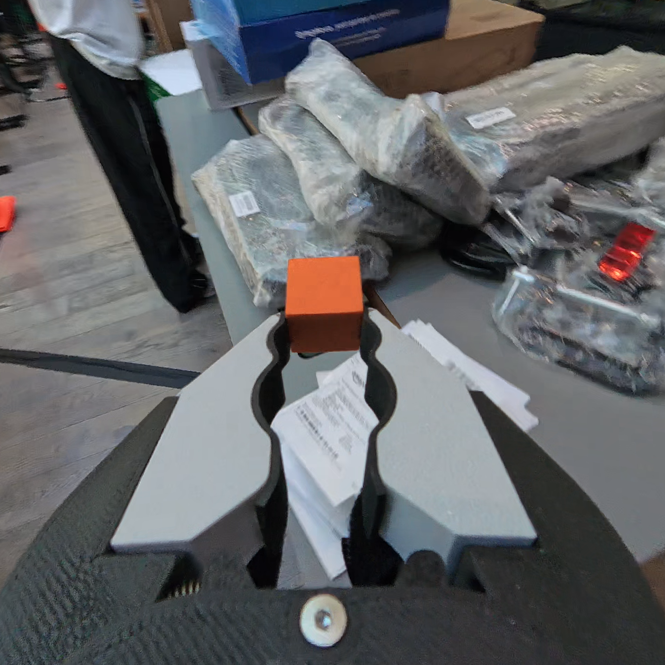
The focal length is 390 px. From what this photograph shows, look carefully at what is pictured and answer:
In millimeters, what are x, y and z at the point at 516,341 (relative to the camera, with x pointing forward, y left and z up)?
(398, -185, -10)

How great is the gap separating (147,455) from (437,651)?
60 mm

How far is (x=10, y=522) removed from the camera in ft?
4.05

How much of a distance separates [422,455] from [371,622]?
0.03 metres

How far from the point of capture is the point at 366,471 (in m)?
0.08

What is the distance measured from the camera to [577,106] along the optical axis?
485mm

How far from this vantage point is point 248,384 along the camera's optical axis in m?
0.10

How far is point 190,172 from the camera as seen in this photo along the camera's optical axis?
0.73 m

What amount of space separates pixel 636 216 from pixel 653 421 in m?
0.25

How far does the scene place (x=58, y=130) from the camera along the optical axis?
137.60 inches

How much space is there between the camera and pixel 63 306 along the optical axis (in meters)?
1.93

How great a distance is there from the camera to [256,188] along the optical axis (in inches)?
21.08

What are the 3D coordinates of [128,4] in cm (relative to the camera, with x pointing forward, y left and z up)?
(123.2, 62.2, 99.6)

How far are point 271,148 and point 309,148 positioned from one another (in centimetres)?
10.8

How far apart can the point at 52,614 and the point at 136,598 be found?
11 millimetres

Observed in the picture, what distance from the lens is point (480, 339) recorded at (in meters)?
0.41

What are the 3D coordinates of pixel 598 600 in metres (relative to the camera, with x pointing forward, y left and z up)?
(0.054, -0.038, -0.038)
